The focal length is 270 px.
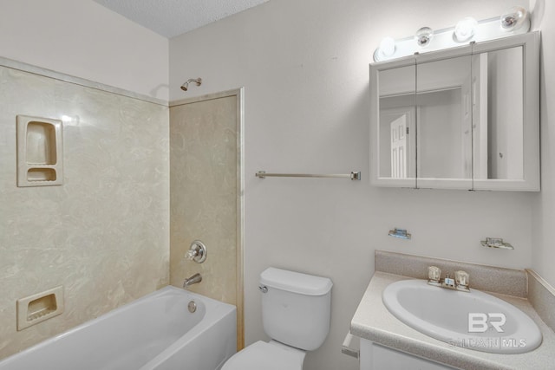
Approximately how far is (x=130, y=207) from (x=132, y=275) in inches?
19.4

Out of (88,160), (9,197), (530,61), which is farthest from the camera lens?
(88,160)

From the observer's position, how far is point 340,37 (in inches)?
60.4

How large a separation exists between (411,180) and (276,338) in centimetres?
115

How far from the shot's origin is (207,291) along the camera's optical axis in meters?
2.04

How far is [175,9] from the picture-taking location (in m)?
1.83

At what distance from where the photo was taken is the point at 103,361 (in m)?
1.68

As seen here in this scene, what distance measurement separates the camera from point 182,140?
2154 mm

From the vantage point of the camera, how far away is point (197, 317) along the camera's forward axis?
6.43 ft

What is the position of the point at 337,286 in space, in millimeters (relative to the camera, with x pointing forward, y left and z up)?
(1585, -349, -588)

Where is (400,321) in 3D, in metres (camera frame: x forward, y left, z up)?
(0.99, -0.44, -0.49)

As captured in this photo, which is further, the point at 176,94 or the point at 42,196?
the point at 176,94

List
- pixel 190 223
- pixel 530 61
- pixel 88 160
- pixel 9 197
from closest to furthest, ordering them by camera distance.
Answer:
1. pixel 530 61
2. pixel 9 197
3. pixel 88 160
4. pixel 190 223

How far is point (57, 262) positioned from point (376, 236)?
1.82m

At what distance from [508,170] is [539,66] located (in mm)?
411

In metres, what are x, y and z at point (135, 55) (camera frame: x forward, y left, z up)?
(1.99, 1.03, 0.95)

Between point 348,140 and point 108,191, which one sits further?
point 108,191

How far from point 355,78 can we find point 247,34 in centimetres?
83

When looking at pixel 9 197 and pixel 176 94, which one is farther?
pixel 176 94

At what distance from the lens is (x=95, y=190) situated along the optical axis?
177 centimetres

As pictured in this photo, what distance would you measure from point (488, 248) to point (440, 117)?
2.07 ft

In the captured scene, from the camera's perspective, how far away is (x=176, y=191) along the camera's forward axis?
2.21 metres

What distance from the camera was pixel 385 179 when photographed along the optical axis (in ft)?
4.38
